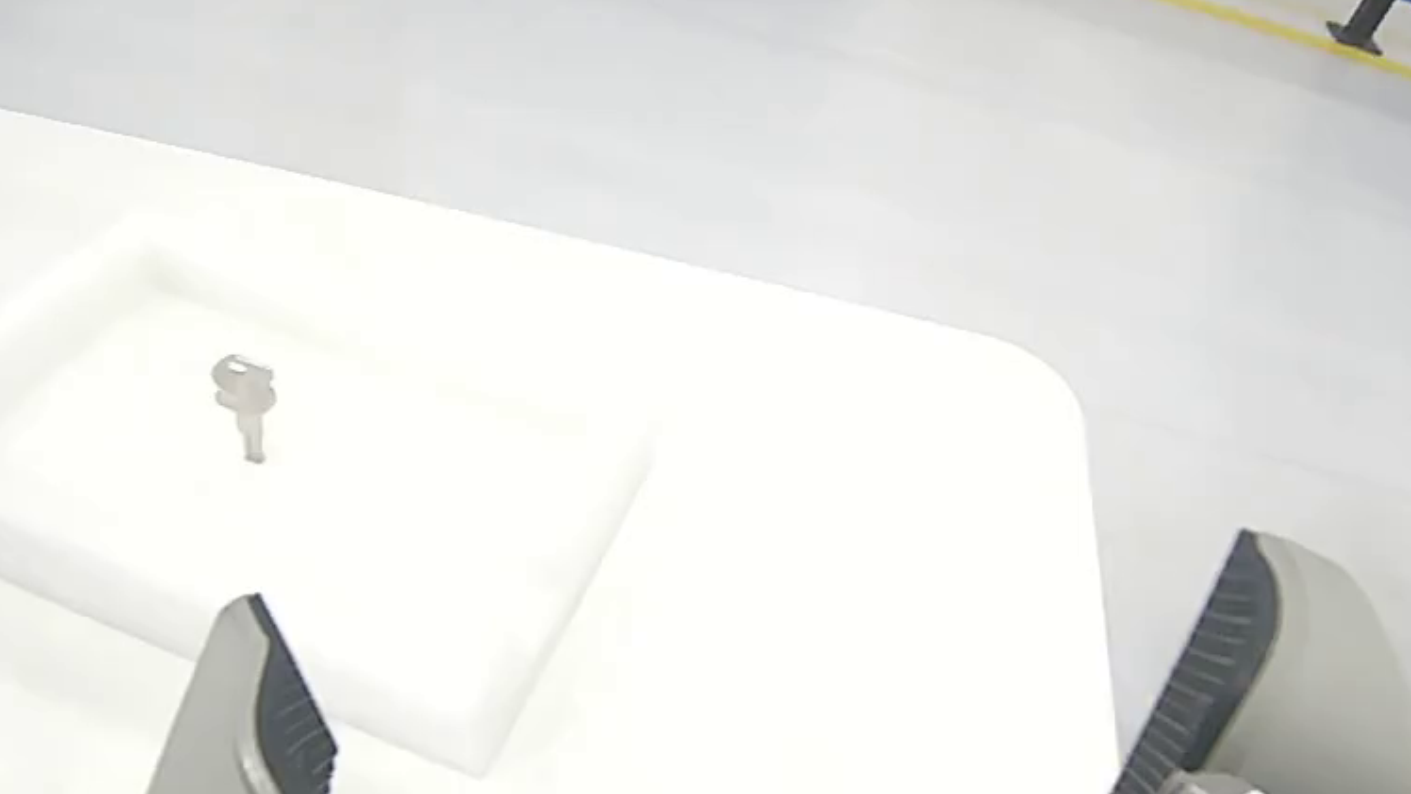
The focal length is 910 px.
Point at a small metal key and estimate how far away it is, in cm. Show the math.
Pixel: (246, 389)
Opposite edges: (238, 355), (256, 463)
Apparent span = √((256 − 238)² + (463 − 355)²) = 109 px
Physical span ≈ 4.2 cm
Depth = focal length × physical span ÷ apparent span = 910 × 4.2 ÷ 109 = 35.1 cm
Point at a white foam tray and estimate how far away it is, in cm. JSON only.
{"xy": [429, 513], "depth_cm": 35.2}
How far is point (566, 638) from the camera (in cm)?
34.3
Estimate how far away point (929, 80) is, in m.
2.128
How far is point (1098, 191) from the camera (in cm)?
196.0
